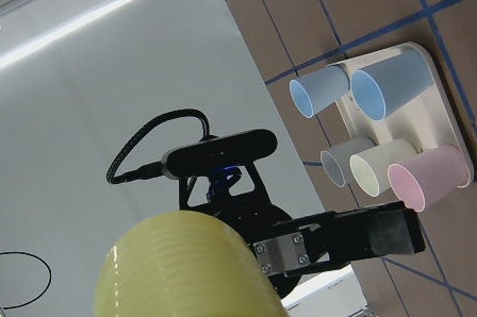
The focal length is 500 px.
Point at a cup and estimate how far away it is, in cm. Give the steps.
Position in the image: (385, 84)
Edges: (382, 61), (401, 106)
Size in the image = √((401 − 382)² + (106 − 61)²) = 49 px
Real size ≈ 6.5 cm
Distance from the camera = focal length × real size ÷ size in the image = 500 × 6.5 ÷ 49 = 66.3 cm
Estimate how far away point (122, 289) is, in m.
0.15
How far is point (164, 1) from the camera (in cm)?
230.8
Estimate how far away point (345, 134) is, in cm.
100.9
